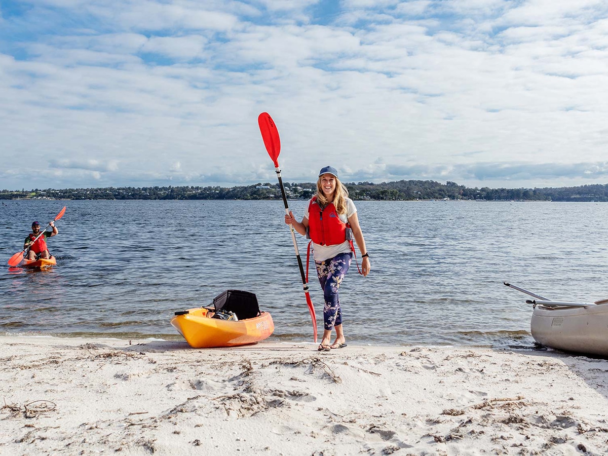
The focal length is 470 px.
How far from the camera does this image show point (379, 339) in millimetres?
7070

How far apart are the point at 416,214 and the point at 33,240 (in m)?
58.3

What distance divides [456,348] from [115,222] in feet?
139

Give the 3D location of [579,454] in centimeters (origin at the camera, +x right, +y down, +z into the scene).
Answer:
(155, 127, 265)

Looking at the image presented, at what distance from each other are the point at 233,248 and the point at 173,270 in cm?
702

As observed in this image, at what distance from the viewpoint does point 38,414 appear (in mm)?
3232

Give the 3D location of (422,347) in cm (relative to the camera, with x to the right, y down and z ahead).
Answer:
(142, 143, 562)

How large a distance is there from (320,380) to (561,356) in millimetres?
3291

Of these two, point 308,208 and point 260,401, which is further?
point 308,208

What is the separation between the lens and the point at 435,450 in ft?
8.87

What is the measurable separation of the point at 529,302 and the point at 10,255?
18.1m

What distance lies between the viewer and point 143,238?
25.6 metres

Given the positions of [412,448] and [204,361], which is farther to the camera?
[204,361]

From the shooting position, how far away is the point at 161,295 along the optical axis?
9922 millimetres

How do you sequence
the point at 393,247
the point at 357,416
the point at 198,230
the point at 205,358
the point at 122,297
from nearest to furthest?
the point at 357,416 → the point at 205,358 → the point at 122,297 → the point at 393,247 → the point at 198,230

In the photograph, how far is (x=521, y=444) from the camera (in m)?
2.78

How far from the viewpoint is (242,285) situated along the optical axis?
11.4m

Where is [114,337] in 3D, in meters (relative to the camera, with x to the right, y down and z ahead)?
(-2.84, 1.64, 7.04)

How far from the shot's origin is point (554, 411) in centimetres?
332

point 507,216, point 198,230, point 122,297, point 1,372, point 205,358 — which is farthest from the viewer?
point 507,216

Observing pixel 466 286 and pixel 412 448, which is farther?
pixel 466 286

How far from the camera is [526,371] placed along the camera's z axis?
4609mm

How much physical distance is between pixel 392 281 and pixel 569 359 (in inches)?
264
